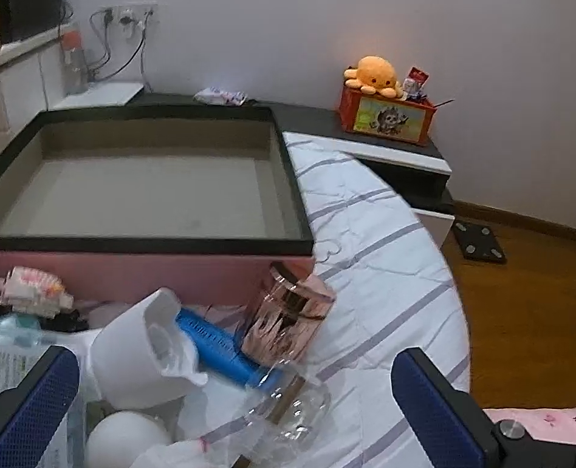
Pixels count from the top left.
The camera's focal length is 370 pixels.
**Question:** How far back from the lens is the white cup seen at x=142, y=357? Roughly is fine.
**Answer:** 16 cm.

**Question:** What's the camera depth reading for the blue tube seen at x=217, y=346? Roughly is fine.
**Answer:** 22 cm.

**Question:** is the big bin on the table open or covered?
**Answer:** open at the top

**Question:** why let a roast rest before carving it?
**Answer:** Resting lets the juices settle back into the meat so less runs out when you cut it.

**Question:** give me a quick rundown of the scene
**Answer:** A cluttered round table with a white marble look holds a grey bin with a dark rim, plus a rose-gold container, a blue stick-like item and some white and clear objects in front. Behind it is a low cabinet with a black top and an orange plush toy sitting on a box. The floor on the right is brown wood.

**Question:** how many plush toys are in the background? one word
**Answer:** One

